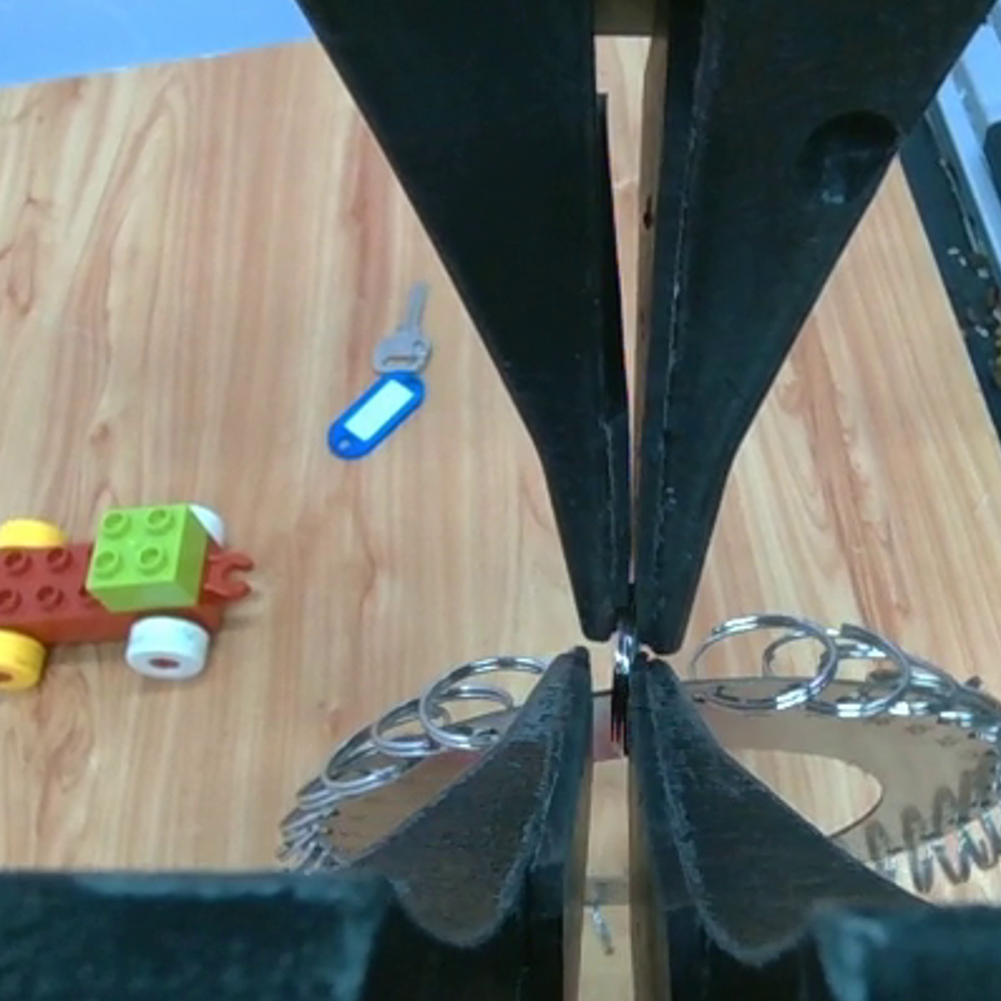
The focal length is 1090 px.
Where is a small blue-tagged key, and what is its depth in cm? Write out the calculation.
Position in the image: (391, 401)
Edges: (336, 454), (414, 376)
Size in pixels = √((414 - 336)² + (454 - 376)²) = 110 px
True size ≈ 4.7 cm
Distance = focal length · true size / size in pixels = 1090 · 4.7 / 110 = 46.6 cm
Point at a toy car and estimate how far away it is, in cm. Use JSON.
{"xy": [137, 589], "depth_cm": 37.4}
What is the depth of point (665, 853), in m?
0.08
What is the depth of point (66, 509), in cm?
44.9
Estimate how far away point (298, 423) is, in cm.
46.1
